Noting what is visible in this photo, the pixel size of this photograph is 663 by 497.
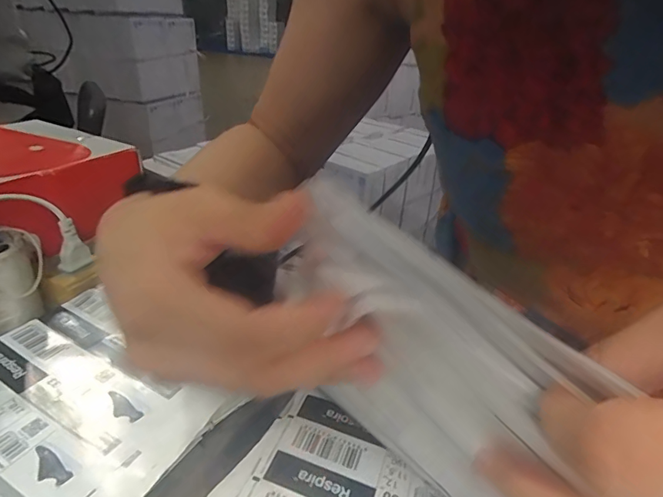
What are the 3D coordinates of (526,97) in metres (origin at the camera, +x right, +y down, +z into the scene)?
(0.079, -0.061, 0.185)

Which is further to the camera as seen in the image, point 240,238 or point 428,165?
point 428,165

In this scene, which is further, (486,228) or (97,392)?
(97,392)

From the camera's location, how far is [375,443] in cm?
25.4

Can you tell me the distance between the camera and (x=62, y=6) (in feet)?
4.359

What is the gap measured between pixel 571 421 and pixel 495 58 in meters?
0.145

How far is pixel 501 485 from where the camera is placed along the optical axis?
14.1cm

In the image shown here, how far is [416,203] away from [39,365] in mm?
1056

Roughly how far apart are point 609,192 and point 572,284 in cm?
5.1

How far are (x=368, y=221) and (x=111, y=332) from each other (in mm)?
231

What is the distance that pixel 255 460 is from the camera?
0.773 ft

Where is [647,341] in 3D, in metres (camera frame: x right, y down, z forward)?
(0.096, 0.028, 0.139)

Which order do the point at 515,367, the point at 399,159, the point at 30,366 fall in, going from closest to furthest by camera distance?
the point at 515,367 → the point at 30,366 → the point at 399,159

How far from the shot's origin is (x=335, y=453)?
24.4 cm

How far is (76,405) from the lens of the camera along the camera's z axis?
260 mm

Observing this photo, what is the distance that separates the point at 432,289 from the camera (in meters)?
0.161

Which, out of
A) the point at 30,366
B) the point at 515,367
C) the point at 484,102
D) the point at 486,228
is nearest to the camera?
the point at 515,367

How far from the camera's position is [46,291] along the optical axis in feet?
1.077

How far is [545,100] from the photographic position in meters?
0.181

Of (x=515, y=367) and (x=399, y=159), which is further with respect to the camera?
(x=399, y=159)

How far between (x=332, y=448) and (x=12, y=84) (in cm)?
92.0

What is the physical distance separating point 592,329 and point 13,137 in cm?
51.1

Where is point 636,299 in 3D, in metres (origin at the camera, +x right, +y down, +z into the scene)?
(0.129, 0.022, 0.193)
